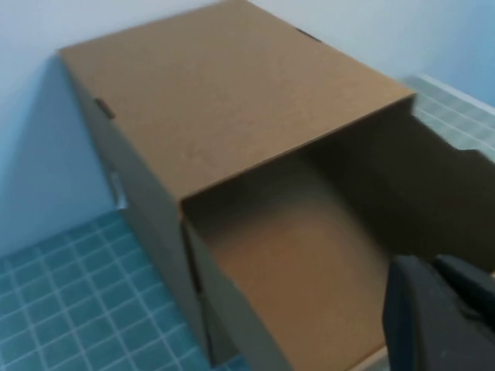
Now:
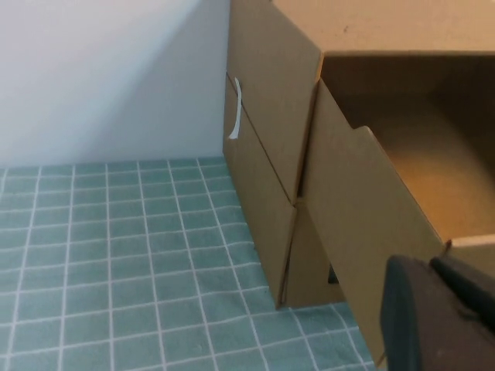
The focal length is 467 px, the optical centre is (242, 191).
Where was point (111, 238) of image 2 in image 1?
[41, 346]
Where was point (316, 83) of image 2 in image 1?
[181, 220]
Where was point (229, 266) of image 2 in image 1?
[159, 337]
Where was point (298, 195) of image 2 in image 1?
[199, 292]
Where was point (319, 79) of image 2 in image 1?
[183, 217]
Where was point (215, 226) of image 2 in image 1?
[134, 296]
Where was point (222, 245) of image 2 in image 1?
[146, 316]
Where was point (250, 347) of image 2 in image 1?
out of view
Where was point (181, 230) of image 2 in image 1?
[103, 314]
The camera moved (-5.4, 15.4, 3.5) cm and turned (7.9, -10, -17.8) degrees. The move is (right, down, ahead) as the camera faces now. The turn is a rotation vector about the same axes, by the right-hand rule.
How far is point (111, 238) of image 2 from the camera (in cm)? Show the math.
Same point in image 1: (41, 346)
Lens distortion: small
Without the rotation = (41, 346) rotated by (-7.9, 10, 17.8) degrees = (78, 350)
Parallax in y = 350 - 238 = 112 px
Pixels from centre = 350 - 191 = 159 px
Depth = (focal length · move down - pixels from centre · move ahead) / parallax = (467 · 15.4 - 159 · 3.5) / 112 = (7191.8 - 556.5) / 112 = 6635.3 / 112 = 59.2 cm
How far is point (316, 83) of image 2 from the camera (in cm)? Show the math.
Same point in image 1: (181, 220)
Lens distortion: small
Without the rotation = (181, 220) rotated by (-7.9, 10, 17.8) degrees = (245, 276)
Parallax in y = 276 - 83 = 193 px
Pixels from centre = 276 - 191 = 85 px
Depth = (focal length · move down - pixels from centre · move ahead) / parallax = (467 · 15.4 - 85 · 3.5) / 193 = (7191.8 - 297.5) / 193 = 6894.3 / 193 = 35.7 cm
